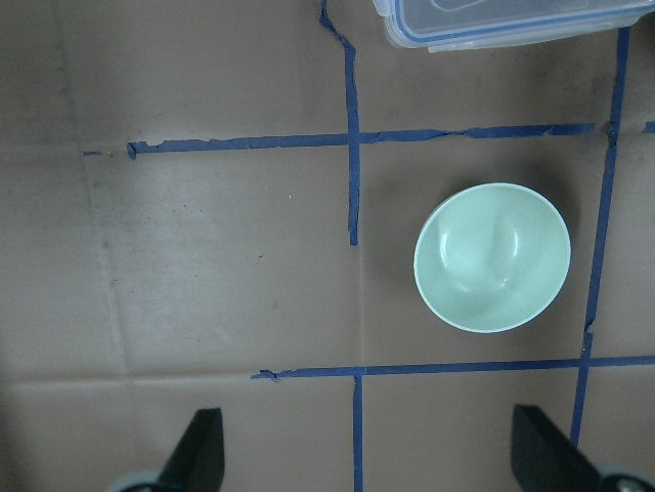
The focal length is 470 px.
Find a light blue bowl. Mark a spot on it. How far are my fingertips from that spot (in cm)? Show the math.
Where the fingertips would meet: at (365, 420), depth ≈ 16.0 cm
Light blue bowl: at (492, 255), depth ≈ 45.8 cm
Forward = object depth − fingertip depth = 45.8 − 16.0 = 29.8 cm
Right of the fingertips ≈ 14.3 cm
Down from the fingertips ≈ -4.7 cm
Total distance = √(forward² + right² + down²) = √(29.8² + 14.3² + (-4.7)²) = 33.4 cm
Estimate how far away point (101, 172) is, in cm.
43.9
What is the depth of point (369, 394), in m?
0.51
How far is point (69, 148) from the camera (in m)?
0.43
